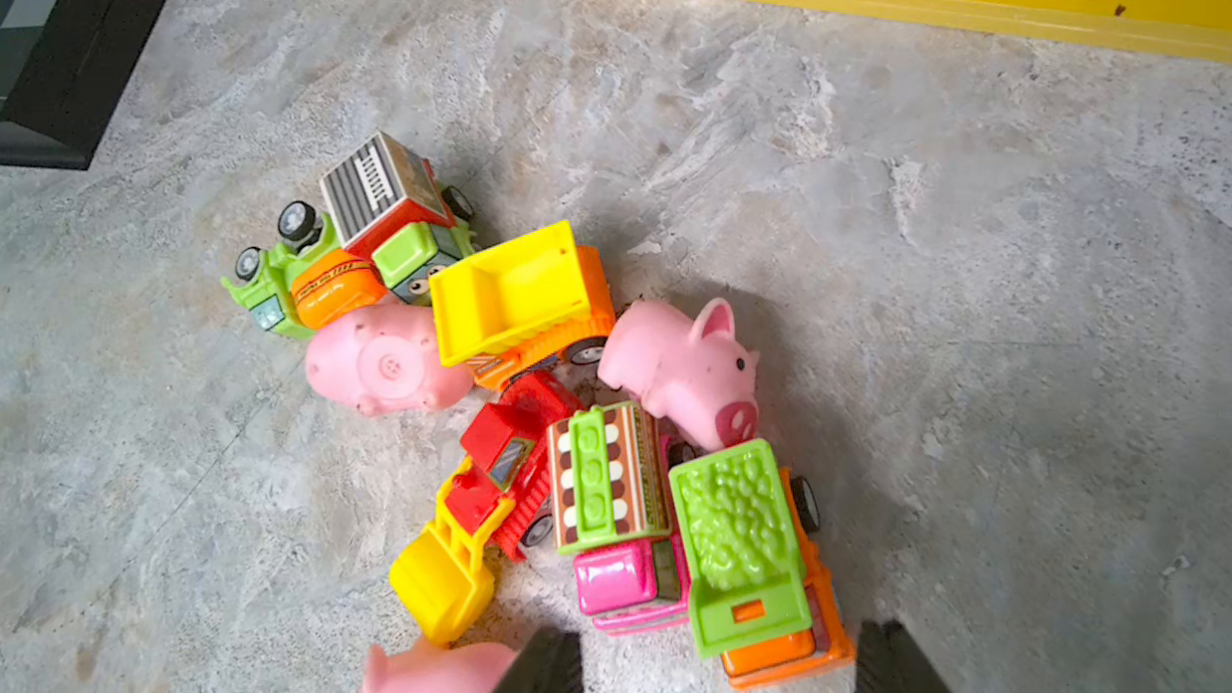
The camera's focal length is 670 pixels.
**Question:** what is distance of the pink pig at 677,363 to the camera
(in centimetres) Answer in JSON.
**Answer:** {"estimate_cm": 15.9}

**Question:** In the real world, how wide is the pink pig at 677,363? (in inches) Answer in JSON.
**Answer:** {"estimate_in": 1.5}

